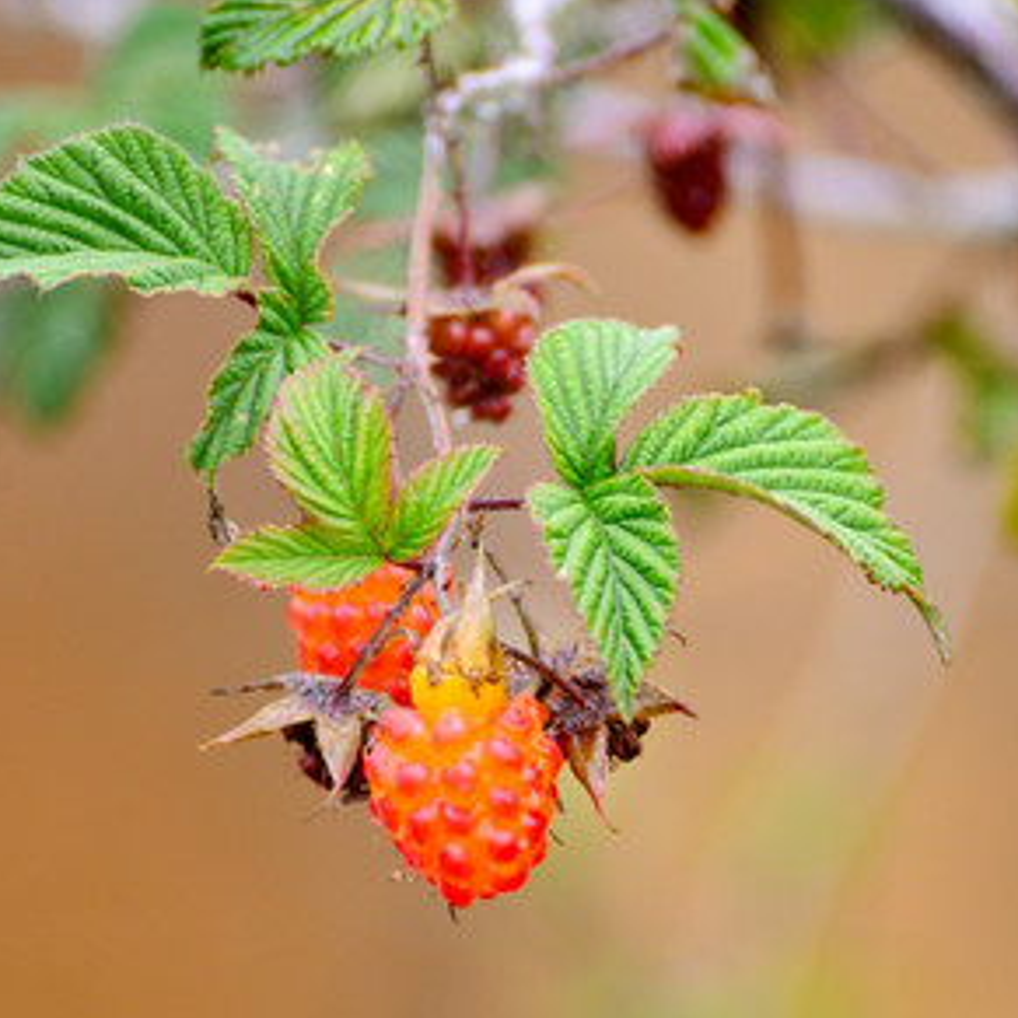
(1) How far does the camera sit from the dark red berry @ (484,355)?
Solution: about 22.1 cm
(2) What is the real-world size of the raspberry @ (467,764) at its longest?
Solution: about 2.4 cm
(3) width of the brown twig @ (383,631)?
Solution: about 0.1 cm
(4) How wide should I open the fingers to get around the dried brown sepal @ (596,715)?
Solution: about 0.8 cm
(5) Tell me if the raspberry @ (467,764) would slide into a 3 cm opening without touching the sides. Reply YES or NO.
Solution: YES
